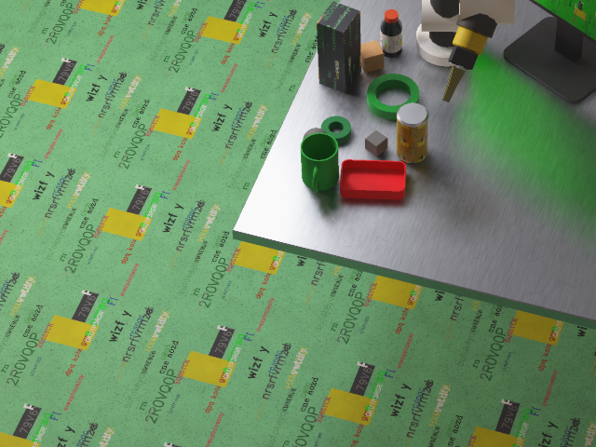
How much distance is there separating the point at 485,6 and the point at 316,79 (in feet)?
1.696

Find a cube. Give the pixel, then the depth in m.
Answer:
(372, 56), 4.754 m

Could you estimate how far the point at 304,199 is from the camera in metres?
4.564

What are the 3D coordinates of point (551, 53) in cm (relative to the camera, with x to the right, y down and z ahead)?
(55.1, -36.9, 479.0)

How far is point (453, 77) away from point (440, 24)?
0.302 m

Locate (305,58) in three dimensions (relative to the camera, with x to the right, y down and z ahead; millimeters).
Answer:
(21, -430, 5736)

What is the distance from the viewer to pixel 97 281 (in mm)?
5291

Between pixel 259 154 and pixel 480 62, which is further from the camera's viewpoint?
pixel 259 154

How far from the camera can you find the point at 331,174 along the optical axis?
4550mm

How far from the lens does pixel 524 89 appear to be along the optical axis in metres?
4.738

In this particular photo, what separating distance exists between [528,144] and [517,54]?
0.253 m

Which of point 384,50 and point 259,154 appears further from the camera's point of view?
point 259,154

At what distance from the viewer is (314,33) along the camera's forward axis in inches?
228.05

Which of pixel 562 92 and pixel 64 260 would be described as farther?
pixel 64 260

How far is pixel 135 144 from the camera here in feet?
18.257

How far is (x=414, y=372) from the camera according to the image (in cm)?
509.2

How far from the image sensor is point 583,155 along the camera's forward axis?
461.6 cm

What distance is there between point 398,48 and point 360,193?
0.413 metres
